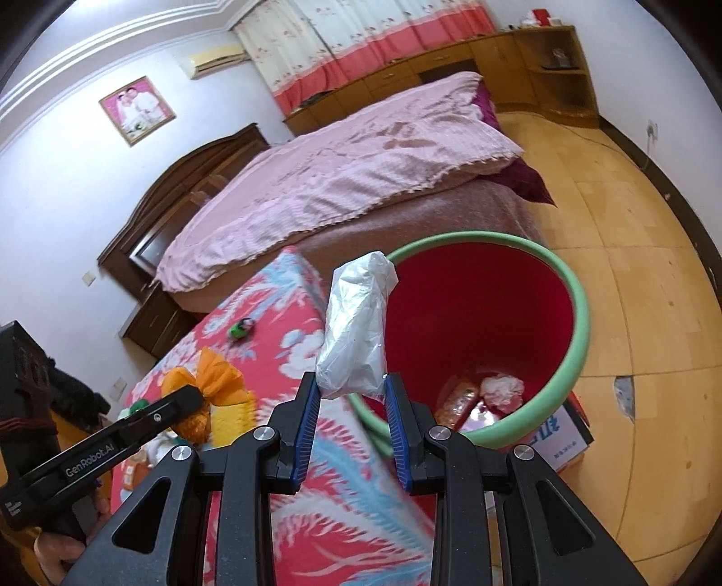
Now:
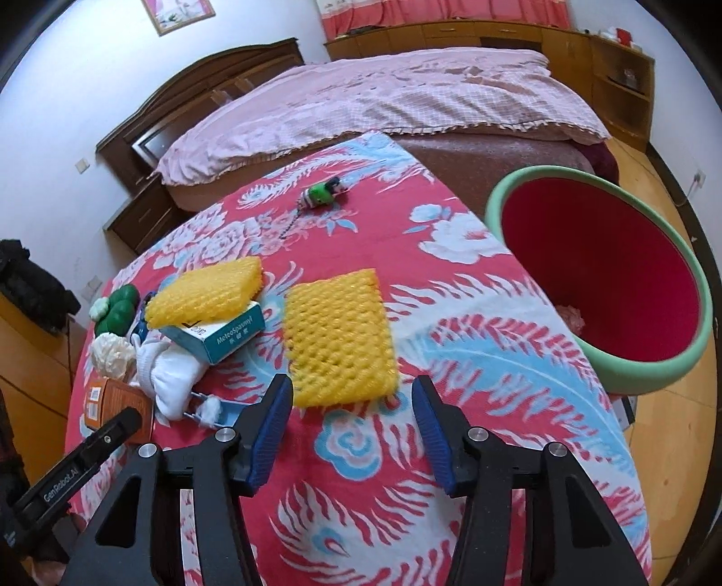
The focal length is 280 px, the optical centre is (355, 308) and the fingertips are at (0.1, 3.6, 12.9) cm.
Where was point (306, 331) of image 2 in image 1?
[215, 441]
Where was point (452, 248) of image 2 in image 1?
[296, 367]
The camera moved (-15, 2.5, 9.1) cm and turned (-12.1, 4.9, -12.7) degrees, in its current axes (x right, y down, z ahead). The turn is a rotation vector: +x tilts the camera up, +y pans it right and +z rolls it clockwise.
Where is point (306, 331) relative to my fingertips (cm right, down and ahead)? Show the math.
Same point in image 1: (215, 441)
Lens distortion: too large to triangulate
Depth by eye ≈ 15.1 cm
Right of the camera = (x - centre x) × depth / focal length = (306 - 355) × 15.1 / 280 = -2.6 cm
Down from the camera = (y - centre y) × depth / focal length = (331 - 308) × 15.1 / 280 = 1.2 cm
From the fingertips = (right, down, depth) - fingertips = (-2.6, 1.2, 15.1) - (0.1, 3.6, 12.9) = (-2.7, -2.4, 2.2) cm
Between the fingers? no
